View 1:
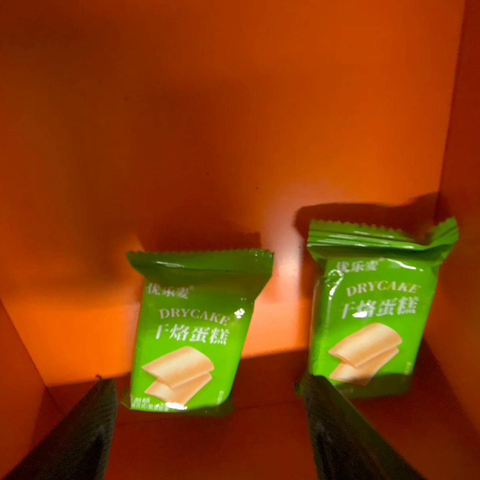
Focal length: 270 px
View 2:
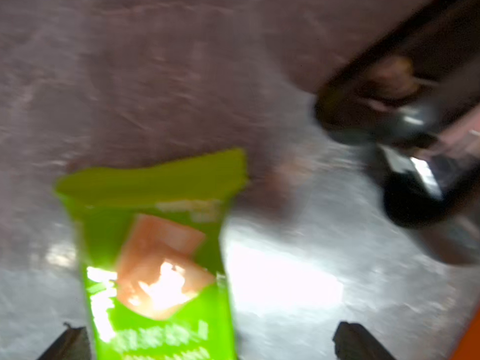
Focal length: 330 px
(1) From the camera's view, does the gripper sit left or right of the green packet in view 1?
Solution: left
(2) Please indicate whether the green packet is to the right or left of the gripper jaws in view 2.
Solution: left
